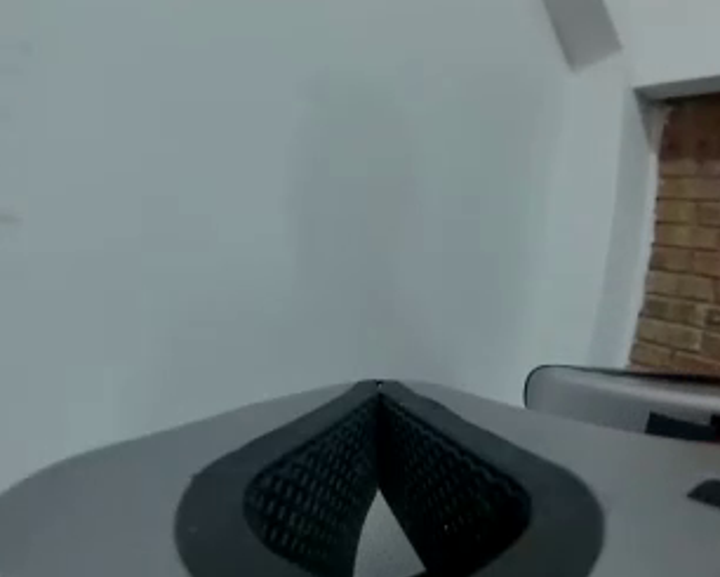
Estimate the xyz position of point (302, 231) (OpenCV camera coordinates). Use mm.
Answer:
(-83, -80, 501)

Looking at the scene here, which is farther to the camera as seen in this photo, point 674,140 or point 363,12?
point 674,140

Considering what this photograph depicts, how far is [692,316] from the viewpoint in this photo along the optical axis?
63.3 centimetres

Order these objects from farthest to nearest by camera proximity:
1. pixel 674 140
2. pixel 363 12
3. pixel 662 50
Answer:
pixel 674 140 > pixel 662 50 > pixel 363 12

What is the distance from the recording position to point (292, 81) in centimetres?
43.2

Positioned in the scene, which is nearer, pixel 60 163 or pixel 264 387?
pixel 60 163

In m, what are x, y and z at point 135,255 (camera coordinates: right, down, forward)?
(-0.283, -0.032, 0.408)

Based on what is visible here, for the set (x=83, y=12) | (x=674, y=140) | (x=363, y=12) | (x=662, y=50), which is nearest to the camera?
(x=83, y=12)

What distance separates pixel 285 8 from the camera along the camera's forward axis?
0.394m

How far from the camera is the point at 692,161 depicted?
610mm

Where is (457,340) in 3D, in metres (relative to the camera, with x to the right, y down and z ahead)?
(0.193, 0.107, 0.704)

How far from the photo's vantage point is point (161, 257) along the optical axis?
0.423 meters

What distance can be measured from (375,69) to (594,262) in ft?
1.972

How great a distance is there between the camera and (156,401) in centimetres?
46.7

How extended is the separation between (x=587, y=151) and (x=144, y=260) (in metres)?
0.885

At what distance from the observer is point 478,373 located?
0.758 metres

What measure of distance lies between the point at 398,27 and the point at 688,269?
82.1cm

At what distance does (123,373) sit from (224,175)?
30.0 cm

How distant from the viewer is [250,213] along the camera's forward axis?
460mm

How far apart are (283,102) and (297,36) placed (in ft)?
0.335

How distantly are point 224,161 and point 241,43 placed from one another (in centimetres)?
16.3

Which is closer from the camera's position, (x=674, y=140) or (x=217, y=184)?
(x=217, y=184)

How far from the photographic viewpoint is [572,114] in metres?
0.707
